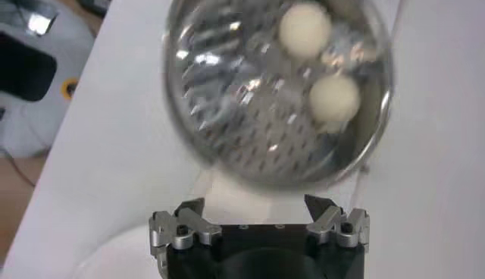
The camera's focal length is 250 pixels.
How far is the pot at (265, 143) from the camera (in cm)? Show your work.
Actual size: about 28.8 cm
Edge pixels: (167, 93), (392, 93)
Apparent size = 392 - 167 = 225 px
Distance from the camera = focal length * actual size / apparent size = 250 * 28.8 / 225 = 32.0 cm
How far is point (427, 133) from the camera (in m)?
0.616
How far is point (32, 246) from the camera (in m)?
0.388
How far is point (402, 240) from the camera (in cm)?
57.9
